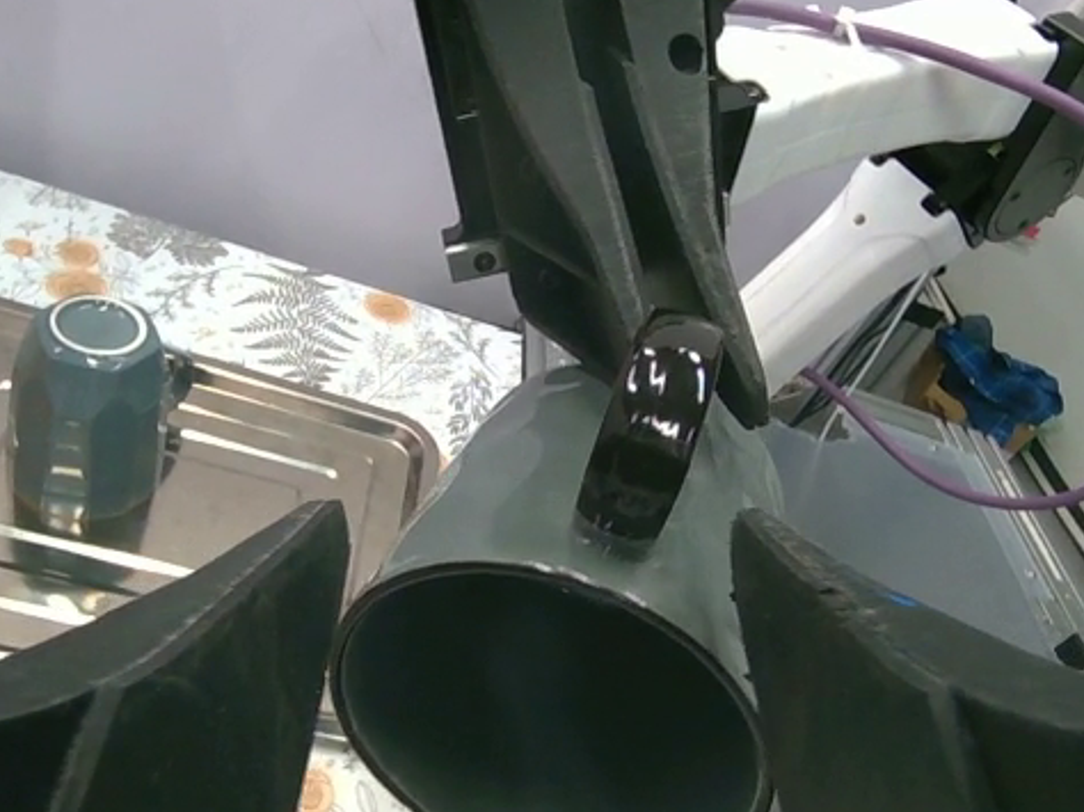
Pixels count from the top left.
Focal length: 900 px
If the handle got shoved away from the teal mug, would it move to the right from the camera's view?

yes

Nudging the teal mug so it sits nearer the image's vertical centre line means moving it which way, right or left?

right

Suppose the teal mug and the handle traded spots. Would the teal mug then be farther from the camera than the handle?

no

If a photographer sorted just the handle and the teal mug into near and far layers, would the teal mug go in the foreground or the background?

the background

